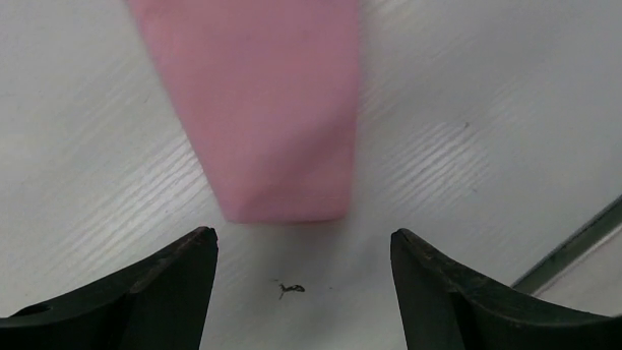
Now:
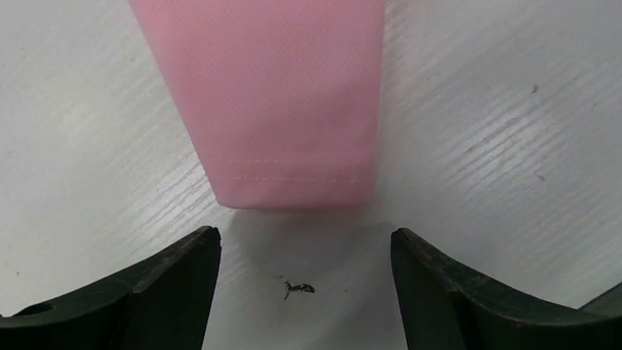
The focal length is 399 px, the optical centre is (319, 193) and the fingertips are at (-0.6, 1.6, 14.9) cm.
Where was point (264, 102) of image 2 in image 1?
[263, 135]
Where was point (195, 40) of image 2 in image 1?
[204, 85]
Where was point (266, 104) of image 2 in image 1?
[264, 136]
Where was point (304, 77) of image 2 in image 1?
[294, 115]
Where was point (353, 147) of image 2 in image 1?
[336, 171]
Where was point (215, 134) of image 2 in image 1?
[225, 163]
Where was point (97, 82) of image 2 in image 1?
[109, 118]
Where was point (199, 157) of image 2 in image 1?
[206, 179]
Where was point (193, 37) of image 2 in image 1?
[202, 83]
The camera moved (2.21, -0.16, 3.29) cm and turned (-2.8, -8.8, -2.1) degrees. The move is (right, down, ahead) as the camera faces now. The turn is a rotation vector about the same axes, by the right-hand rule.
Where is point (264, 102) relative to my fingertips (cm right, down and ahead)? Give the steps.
In image 1: (263, 135)
Lens distortion: small
Corrected for the turn = (263, 135) rotated by (2.8, 8.8, 2.1) degrees = (327, 115)
Parallax in x = 327 - 264 = 63 px
Pixels from centre = 327 - 319 = 8 px
Depth = (focal length × move right - pixels from centre × move ahead) / parallax = (399 × 2.21 - 8 × 3.29) / 63 = (881.79 - 26.32) / 63 = 855.47 / 63 = 13.6 cm
Right of the camera = (x - centre x) × depth / focal length = (264 - 319) × 13.6 / 399 = -1.9 cm
Down from the camera = (y - centre y) × depth / focal length = (102 - 193) × 13.6 / 399 = -3.1 cm
From the fingertips = (right, down, depth) - fingertips = (-1.9, -3.1, 13.6) - (-0.6, 1.6, 14.9) = (-1.3, -4.7, -1.3) cm
Between the fingers? no
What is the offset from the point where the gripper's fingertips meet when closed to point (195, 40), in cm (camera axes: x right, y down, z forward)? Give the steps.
In image 1: (204, 85)
Lens distortion: small
Corrected for the turn = (204, 85) rotated by (2.8, 8.8, 2.1) degrees = (271, 64)
Parallax in x = 271 - 195 = 76 px
Pixels from centre = 271 - 319 = -48 px
Depth = (focal length × move right - pixels from centre × move ahead) / parallax = (399 × 2.21 - (-48) × 3.29) / 76 = (881.79 - (-157.92)) / 76 = 1039.71 / 76 = 13.7 cm
Right of the camera = (x - centre x) × depth / focal length = (195 - 319) × 13.7 / 399 = -4.3 cm
Down from the camera = (y - centre y) × depth / focal length = (40 - 193) × 13.7 / 399 = -5.3 cm
From the fingertips = (right, down, depth) - fingertips = (-4.3, -5.3, 13.7) - (-0.6, 1.6, 14.9) = (-3.7, -6.9, -1.2) cm
Between the fingers? no
